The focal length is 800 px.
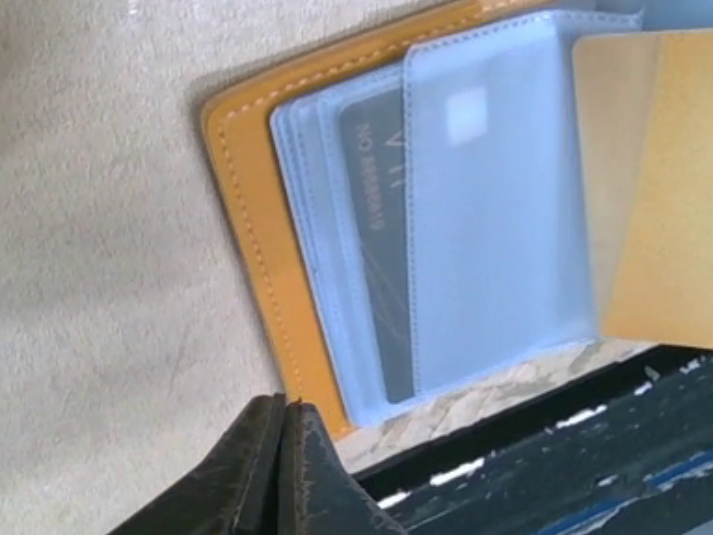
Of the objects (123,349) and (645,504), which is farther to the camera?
(645,504)

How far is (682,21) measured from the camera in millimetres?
168

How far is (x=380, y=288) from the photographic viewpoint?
18.1 cm

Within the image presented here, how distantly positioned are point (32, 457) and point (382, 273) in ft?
0.295

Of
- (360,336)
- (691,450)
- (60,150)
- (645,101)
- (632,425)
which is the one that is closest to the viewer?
(60,150)

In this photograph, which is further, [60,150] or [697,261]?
[697,261]

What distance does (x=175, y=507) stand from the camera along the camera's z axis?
9.1 cm

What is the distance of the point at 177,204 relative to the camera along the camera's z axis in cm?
15.6

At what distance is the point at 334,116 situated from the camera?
153 millimetres

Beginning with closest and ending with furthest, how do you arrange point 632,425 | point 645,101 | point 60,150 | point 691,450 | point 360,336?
point 60,150
point 645,101
point 360,336
point 632,425
point 691,450

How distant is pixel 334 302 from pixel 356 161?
0.034 meters

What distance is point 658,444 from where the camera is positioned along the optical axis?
29.2cm

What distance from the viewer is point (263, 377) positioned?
0.194 m

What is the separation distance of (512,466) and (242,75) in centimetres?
17.0

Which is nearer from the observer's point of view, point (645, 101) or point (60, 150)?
point (60, 150)

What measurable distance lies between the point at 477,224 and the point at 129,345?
0.081m

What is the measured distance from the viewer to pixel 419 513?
256mm

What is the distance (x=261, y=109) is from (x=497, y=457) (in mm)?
154

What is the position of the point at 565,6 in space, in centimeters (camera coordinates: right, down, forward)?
(4.2, -5.2, 16.3)

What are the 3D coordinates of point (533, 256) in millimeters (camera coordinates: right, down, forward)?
(42, -3, 191)

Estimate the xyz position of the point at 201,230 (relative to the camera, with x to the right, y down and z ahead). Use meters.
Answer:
(-0.031, -0.007, 0.161)

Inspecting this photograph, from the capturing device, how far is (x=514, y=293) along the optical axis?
0.196m
